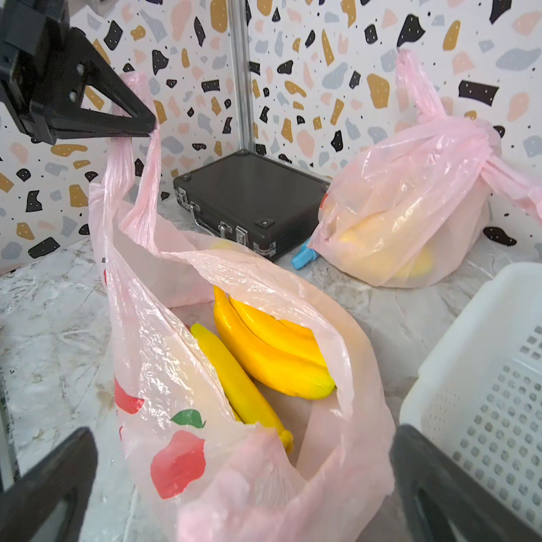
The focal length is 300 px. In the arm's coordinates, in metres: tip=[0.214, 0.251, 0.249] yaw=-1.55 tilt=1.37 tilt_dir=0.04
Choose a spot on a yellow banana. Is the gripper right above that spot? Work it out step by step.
Yellow banana: at (295, 343)
Going straight down, the gripper lands: below the image
Gap right in the image ≈ 0.039 m
Gap up in the image ≈ 0.173 m
Image right, in the arm's axes = (cos(yaw), sin(yaw)) = (cos(-1.55), sin(-1.55)) = (0.021, -1.000)
Image up, in the arm's axes = (-sin(yaw), cos(yaw)) = (1.000, 0.021)
Move = gap right × image right + gap up × image up = 0.039 × (0.021, -1.000) + 0.173 × (1.000, 0.021) = (0.174, -0.035) m
Target = tip + move = (0.214, 0.251) + (0.174, -0.035) = (0.388, 0.216) m
Distance to move = √(0.174² + (-0.035)²) = 0.177 m
Lined up (within 0.02 m)? 0.177 ≥ 0.02, so no
